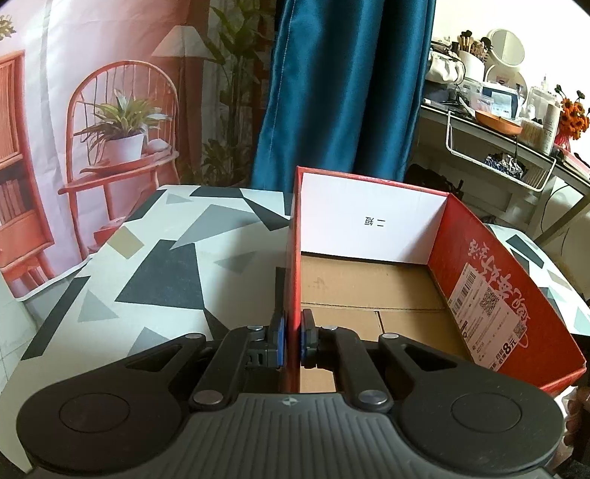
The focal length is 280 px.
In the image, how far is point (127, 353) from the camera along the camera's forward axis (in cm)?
22.8

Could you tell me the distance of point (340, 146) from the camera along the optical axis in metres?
0.56

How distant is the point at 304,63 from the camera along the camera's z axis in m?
0.46

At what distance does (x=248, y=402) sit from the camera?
0.06 metres

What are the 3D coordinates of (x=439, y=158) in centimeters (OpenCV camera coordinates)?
(69.4, -39.5, 118.1)

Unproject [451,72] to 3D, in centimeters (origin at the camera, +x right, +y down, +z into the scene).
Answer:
(48.1, -51.7, 65.0)

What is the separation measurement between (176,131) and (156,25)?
410mm

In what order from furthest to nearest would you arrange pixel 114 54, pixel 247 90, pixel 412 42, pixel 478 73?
pixel 247 90 > pixel 478 73 > pixel 114 54 > pixel 412 42

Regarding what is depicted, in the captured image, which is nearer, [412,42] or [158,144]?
[412,42]

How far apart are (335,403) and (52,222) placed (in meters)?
0.92

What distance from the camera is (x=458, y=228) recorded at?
33.1 cm

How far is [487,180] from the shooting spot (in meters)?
1.10

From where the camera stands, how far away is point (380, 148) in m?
0.60

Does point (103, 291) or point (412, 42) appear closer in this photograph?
point (103, 291)

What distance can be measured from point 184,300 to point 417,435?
1.002 feet

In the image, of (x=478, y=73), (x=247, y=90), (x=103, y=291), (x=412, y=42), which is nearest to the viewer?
(x=103, y=291)

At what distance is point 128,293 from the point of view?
0.30m

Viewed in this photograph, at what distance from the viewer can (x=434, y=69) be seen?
644mm

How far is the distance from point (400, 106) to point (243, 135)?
2.703 ft

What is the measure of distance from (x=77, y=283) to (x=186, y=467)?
0.37m

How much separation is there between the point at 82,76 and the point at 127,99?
0.19m

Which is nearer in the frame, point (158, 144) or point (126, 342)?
point (126, 342)

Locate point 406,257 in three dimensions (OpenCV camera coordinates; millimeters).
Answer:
(167, 26, 398)
